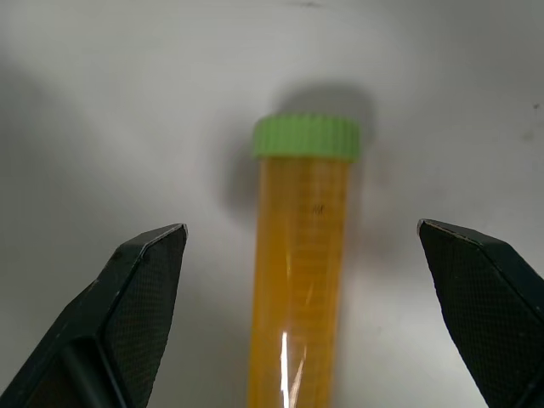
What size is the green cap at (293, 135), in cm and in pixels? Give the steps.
Real span ≈ 3.3 cm
Endpoints: (254, 134), (358, 138)
Span in the image = √((358 - 254)² + (138 - 134)²) = 104 px
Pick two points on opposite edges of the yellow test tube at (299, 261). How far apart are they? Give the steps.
Real span ≈ 2.8 cm
Endpoints: (256, 260), (341, 262)
Span in the image = √((341 - 256)² + (262 - 260)²) = 85 px
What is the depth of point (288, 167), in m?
0.102
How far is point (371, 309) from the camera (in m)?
0.115
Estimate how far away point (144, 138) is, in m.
0.137
